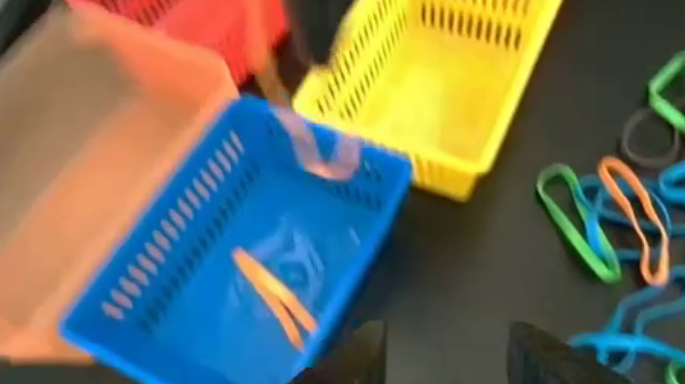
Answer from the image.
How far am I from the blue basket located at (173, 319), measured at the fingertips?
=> 222 mm
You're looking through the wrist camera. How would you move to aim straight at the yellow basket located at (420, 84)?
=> left: 1 mm, then up: 51 mm
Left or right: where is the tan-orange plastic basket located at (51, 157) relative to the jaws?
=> left
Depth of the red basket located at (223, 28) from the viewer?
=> 296 mm
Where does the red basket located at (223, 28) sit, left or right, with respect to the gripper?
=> left
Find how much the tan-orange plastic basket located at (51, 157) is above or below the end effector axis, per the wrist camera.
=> up: 8 mm
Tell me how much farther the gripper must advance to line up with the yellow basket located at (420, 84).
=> 265 mm
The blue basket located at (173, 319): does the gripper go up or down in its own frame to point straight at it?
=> down
